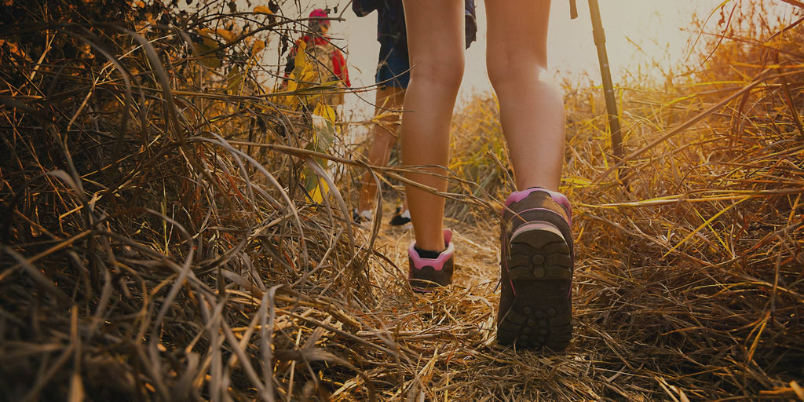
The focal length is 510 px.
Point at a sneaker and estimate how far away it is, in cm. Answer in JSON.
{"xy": [535, 270], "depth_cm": 75.3}
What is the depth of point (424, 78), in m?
1.023
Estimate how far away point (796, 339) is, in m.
0.661
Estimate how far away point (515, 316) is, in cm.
79.3
